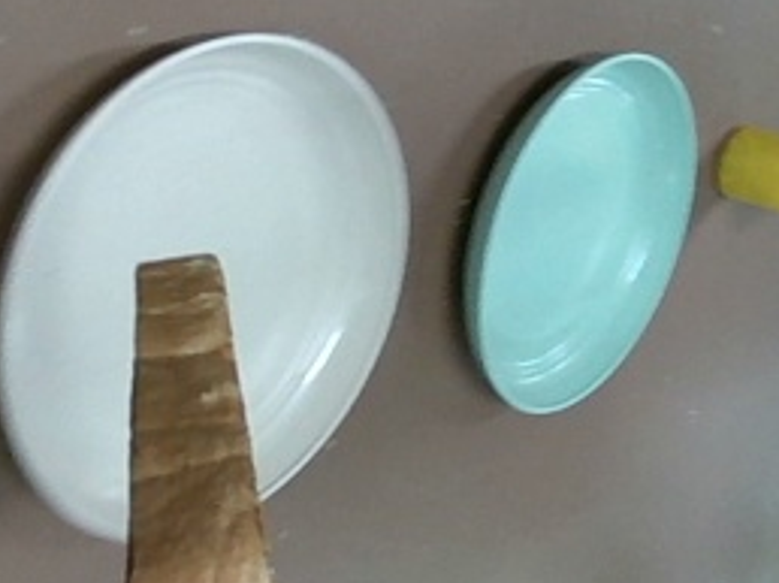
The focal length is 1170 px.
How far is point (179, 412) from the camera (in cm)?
16.4
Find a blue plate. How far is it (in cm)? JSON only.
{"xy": [590, 194], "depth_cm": 65.4}
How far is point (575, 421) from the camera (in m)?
0.74
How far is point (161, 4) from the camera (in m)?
0.41
